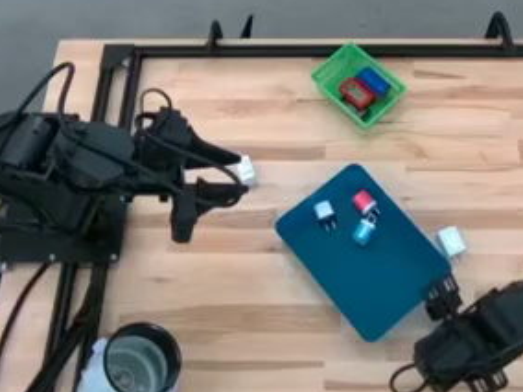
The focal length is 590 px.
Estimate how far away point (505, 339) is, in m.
0.693
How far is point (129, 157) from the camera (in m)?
0.676
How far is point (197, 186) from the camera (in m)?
0.688
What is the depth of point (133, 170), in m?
0.664
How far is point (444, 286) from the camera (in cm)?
87.9
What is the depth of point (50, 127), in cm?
65.0
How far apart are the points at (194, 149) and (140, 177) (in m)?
0.089
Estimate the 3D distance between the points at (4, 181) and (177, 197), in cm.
34.8
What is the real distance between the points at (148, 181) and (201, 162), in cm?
9.6
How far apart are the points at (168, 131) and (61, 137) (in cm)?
10.9
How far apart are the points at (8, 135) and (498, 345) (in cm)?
61.0
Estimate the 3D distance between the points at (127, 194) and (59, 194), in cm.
27.7
